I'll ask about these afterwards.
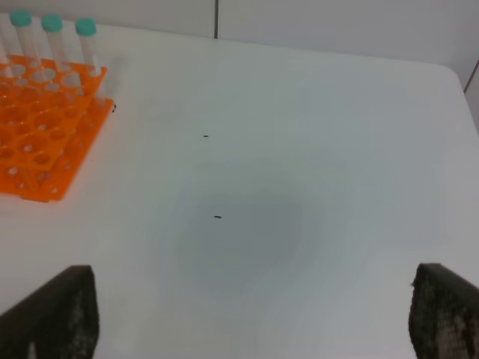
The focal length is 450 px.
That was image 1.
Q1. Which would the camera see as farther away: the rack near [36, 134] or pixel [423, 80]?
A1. pixel [423, 80]

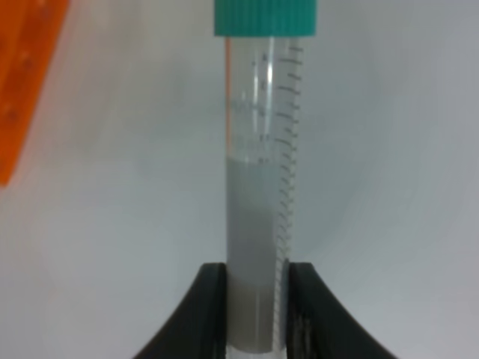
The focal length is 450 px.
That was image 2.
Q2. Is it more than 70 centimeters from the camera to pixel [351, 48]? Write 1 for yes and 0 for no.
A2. 0

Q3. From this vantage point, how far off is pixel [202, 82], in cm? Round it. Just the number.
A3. 31

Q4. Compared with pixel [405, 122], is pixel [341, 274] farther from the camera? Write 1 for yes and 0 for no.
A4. 0

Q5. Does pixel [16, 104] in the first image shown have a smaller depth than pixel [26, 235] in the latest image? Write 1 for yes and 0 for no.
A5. 0

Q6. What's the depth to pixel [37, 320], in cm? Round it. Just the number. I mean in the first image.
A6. 10

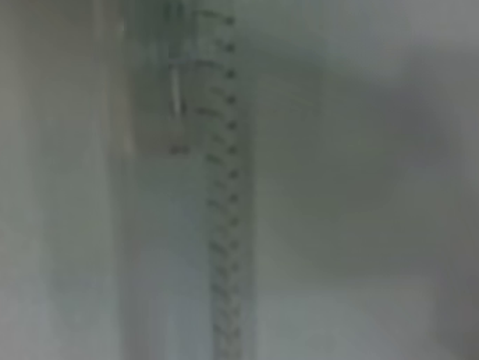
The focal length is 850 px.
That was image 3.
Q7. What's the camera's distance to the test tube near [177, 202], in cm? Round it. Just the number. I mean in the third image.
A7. 13

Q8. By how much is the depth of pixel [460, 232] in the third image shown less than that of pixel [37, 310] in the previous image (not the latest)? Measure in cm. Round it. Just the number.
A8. 19

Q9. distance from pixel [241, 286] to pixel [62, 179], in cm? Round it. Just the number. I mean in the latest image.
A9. 3

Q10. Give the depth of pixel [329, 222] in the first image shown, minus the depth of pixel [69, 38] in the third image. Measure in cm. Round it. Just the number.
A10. 36

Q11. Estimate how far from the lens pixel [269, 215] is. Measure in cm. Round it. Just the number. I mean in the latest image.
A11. 13

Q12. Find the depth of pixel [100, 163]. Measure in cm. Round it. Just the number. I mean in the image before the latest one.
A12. 31

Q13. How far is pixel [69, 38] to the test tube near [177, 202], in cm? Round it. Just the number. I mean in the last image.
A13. 3

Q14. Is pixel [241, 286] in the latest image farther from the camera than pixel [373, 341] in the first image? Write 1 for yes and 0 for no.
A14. 0

